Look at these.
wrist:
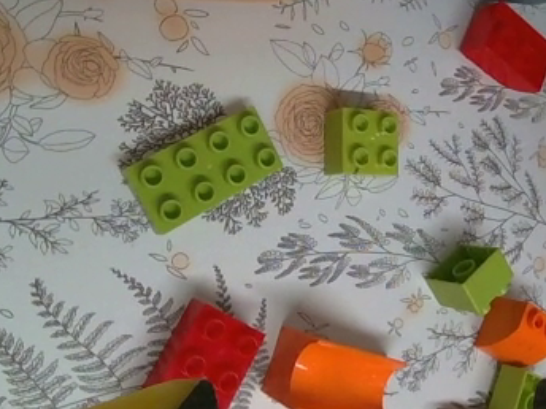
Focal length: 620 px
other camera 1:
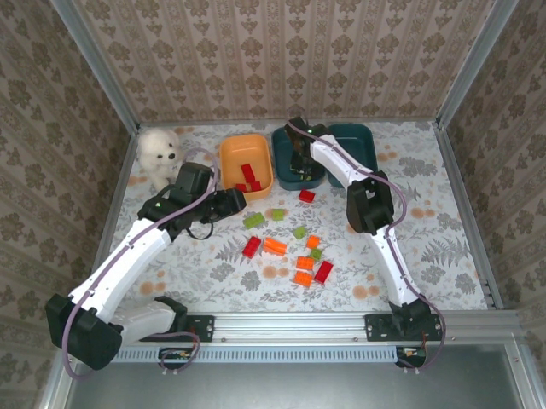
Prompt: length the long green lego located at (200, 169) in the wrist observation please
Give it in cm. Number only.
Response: 6.4

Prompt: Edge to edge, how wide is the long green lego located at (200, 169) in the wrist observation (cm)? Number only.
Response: 3.1

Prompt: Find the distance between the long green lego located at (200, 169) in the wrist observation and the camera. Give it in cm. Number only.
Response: 26.5

